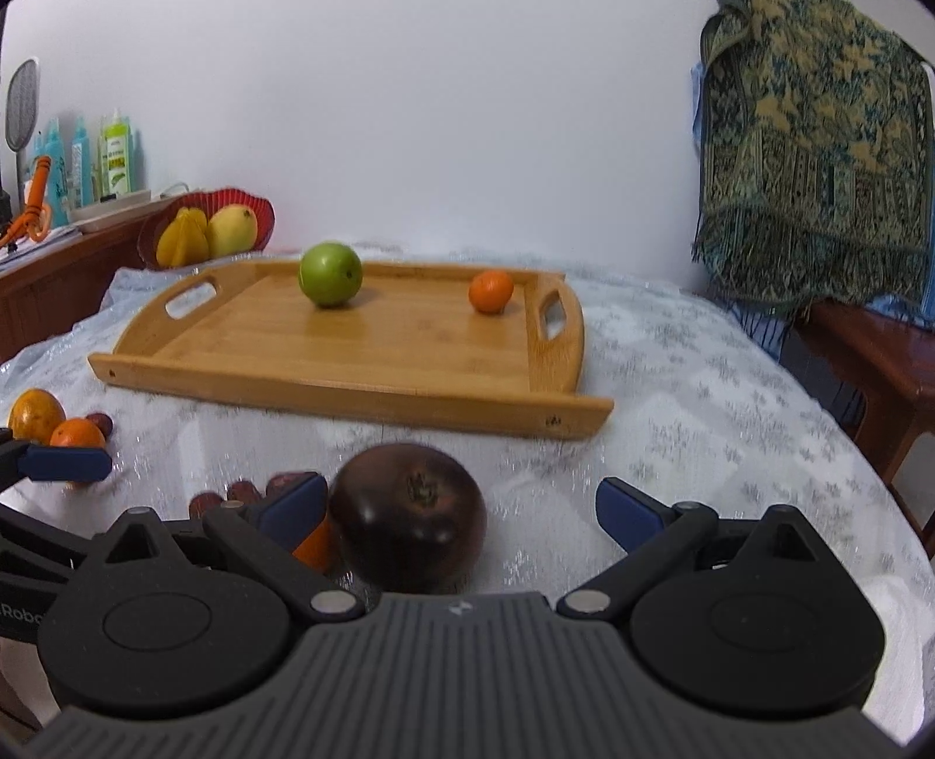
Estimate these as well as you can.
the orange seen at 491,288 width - 38 mm.
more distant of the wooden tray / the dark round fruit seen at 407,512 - The wooden tray.
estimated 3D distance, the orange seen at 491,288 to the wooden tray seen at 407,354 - 100 mm.
